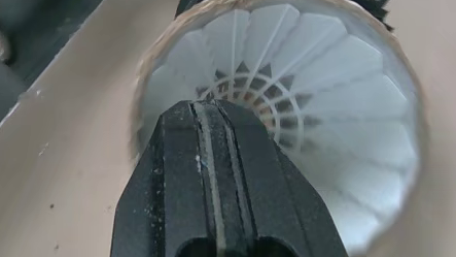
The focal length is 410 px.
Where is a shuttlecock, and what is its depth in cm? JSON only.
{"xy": [303, 86], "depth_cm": 11.8}
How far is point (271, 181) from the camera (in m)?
0.07
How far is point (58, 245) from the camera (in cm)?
18.9
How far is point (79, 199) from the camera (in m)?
0.20
